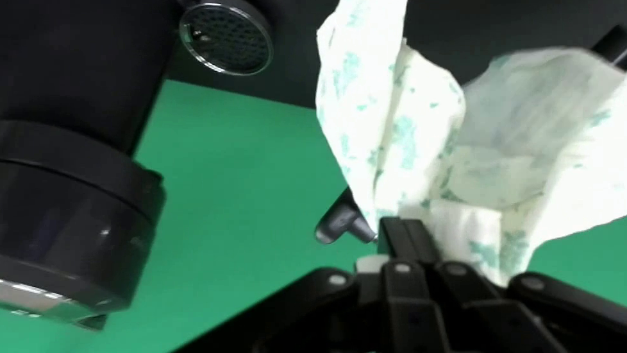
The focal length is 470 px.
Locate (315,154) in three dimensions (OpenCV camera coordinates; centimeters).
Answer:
(0.3, -3.2, 70.5)

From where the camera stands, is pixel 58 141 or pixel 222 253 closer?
pixel 58 141

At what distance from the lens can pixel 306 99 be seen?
0.57m

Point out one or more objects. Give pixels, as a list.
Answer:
- cloth [405, 114]

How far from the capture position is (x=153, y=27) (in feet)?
1.43

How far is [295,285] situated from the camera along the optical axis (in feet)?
0.38

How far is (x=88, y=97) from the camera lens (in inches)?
14.65

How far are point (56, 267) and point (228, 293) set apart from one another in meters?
0.36

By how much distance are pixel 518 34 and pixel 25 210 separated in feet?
1.39

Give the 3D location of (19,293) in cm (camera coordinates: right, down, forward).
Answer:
(-19.4, 7.8, 31.0)

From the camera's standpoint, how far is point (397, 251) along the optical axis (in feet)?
0.46

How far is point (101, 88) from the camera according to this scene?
0.38m

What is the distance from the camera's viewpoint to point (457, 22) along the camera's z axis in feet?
1.43

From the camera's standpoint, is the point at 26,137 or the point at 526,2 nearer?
the point at 26,137

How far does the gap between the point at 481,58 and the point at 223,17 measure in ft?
0.83

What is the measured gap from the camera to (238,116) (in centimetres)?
72.9

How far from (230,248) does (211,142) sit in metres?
0.17

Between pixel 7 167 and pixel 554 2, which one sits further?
pixel 554 2
